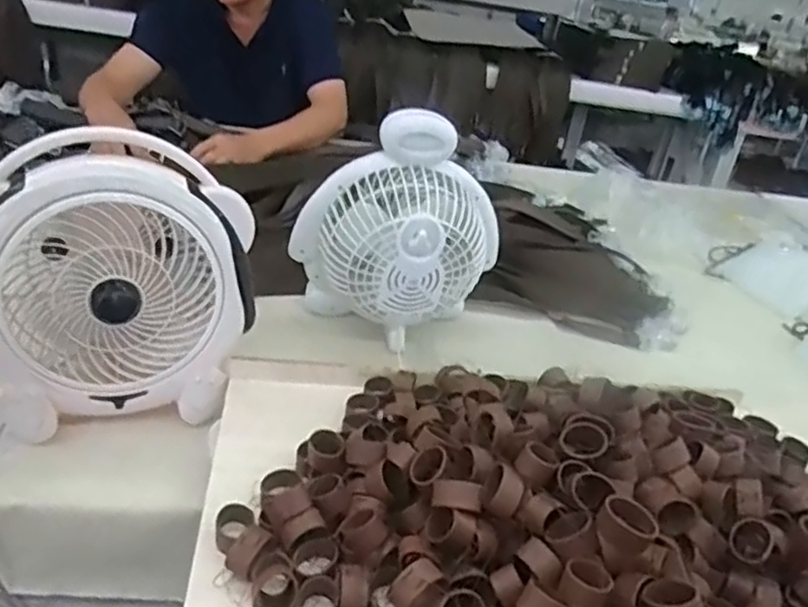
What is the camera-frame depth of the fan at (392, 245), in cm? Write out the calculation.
Edge pixels: (458, 144), (304, 301)
Real size across the line of sight ≈ 26.6 cm
Size in pixels = √((458 − 304)² + (301 − 144)²) = 220 px
Focal length ≈ 680 px
Distance = focal length × real size / size in pixels = 680 × 26.6 / 220 = 82.2 cm
